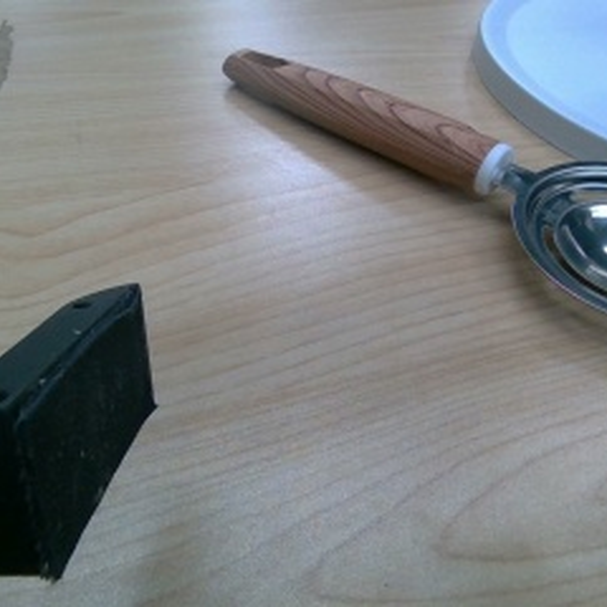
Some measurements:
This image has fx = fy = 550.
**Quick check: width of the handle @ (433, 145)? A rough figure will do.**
2 cm

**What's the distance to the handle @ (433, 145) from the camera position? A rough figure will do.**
18 cm

